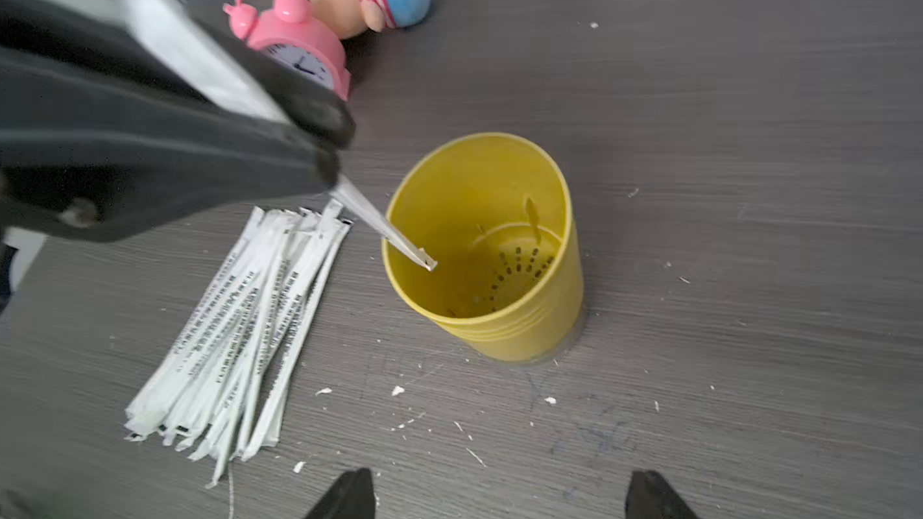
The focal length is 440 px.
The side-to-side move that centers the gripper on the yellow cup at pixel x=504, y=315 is 0.3 centimetres to the left.
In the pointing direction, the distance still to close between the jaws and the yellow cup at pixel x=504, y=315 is 12.6 centimetres.
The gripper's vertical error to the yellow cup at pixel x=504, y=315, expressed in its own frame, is 4.6 centimetres down.
